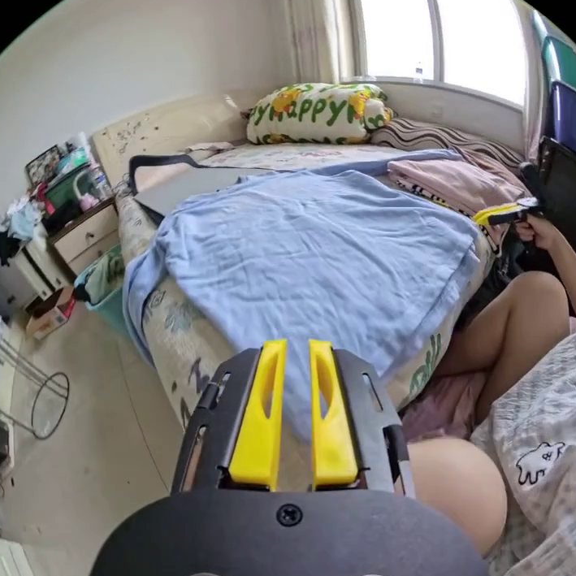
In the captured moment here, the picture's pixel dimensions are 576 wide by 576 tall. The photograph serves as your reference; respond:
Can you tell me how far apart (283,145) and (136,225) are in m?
1.439

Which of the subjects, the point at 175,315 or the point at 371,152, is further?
the point at 371,152

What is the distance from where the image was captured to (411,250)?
37.8cm

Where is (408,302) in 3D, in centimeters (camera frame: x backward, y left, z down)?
(-28.8, -16.5, 1.5)

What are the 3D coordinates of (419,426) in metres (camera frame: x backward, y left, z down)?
(-0.402, -0.306, 0.304)

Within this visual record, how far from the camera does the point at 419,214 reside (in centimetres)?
49.2

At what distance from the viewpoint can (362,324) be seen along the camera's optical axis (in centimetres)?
26.4

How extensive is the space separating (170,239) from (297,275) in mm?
363

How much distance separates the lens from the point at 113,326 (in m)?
0.947

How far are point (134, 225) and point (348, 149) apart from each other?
1.343 m

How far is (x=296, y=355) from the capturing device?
238 mm

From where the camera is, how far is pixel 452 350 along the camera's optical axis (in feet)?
1.648

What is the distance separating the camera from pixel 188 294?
0.350 metres

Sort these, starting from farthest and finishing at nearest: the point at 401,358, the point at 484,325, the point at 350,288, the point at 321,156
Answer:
1. the point at 321,156
2. the point at 484,325
3. the point at 350,288
4. the point at 401,358

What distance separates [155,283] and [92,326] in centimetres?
132.6

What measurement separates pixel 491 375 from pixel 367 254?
1.443 feet

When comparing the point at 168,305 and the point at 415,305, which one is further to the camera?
the point at 168,305

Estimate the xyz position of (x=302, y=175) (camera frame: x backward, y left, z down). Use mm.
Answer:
(-772, -48, -398)

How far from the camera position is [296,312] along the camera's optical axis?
0.290 meters

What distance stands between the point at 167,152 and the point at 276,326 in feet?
8.148

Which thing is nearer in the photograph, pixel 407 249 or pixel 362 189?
pixel 407 249

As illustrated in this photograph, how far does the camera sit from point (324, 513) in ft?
0.119

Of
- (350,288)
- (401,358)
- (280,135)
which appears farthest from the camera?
(280,135)
